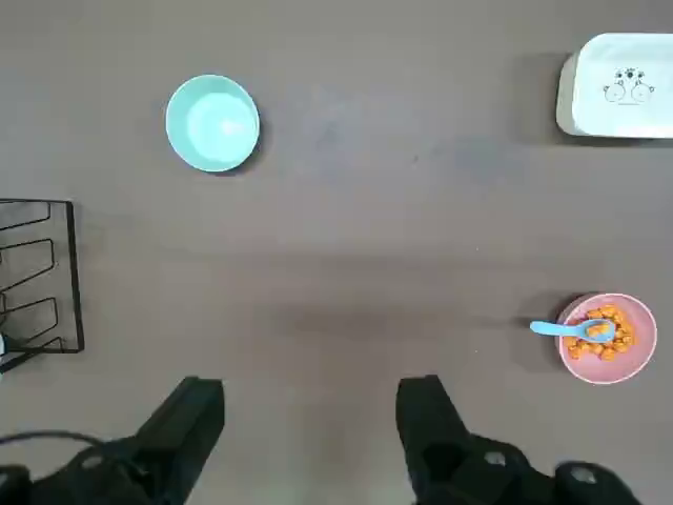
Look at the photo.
Prompt: How far does pixel 103,237 sit from the green bowl at 212,123 in centimeters? Just the number.
Response: 23.0

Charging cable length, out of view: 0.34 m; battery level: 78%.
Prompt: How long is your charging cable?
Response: The charging cable is 0.34 m long.

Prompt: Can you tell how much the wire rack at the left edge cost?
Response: No, I can't tell its price from a photo.

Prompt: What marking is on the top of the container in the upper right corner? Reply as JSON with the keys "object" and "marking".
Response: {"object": "container in the upper right corner", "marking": "simple cartoon line drawing"}

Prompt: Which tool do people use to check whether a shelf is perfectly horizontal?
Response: A spirit level

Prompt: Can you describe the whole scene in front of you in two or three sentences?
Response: I see a plain grey surface with an empty mint-green bowl towards the upper left and a pink bowl on the right holding small orange pieces and a blue spoon. A pale container with a cartoon drawing on it sits in the upper right corner, and part of a black wire rack shows at the left edge. Two dark gripper parts reach in from the bottom.

